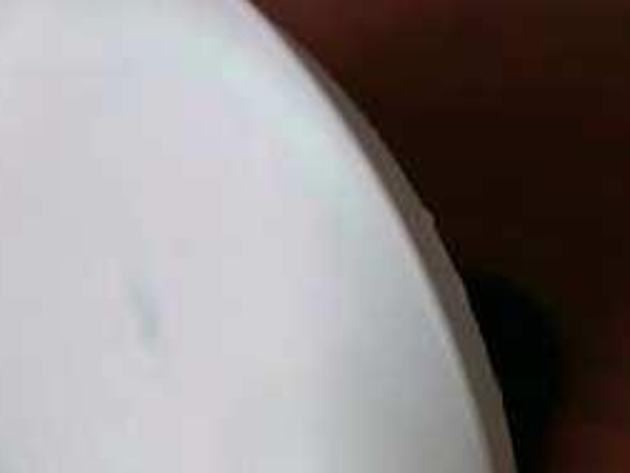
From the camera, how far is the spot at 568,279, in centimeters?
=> 22.6
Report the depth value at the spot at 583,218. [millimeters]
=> 231
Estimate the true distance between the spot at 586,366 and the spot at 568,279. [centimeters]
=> 2.6
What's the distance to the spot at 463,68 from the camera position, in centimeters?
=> 26.6
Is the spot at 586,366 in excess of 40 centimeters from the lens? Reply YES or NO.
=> NO
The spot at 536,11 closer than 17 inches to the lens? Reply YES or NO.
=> YES
